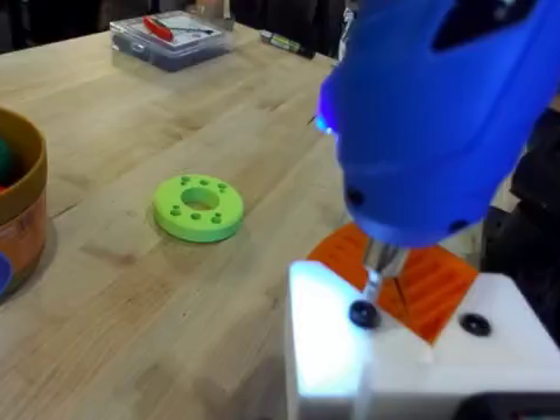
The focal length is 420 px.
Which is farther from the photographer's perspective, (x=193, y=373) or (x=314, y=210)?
(x=314, y=210)

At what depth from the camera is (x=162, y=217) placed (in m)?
0.390

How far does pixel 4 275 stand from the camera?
285mm

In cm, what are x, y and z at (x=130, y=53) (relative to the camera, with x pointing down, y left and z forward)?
(-26.5, 25.4, 71.6)

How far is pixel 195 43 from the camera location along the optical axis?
732 millimetres

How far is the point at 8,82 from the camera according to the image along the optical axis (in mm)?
552

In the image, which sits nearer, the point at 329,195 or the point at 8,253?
the point at 8,253

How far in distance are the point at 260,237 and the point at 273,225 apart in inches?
1.02

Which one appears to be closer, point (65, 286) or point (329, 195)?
point (65, 286)

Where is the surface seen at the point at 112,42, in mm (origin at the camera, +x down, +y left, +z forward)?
(-285, 286, 721)

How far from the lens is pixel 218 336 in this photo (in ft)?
1.059

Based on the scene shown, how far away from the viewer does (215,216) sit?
403 millimetres

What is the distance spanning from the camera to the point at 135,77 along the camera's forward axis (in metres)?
0.651

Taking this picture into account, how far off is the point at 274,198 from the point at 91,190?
0.635 ft

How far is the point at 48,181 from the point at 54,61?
306 mm

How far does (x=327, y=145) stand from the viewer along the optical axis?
0.624 m

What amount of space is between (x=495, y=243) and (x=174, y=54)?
1.792ft
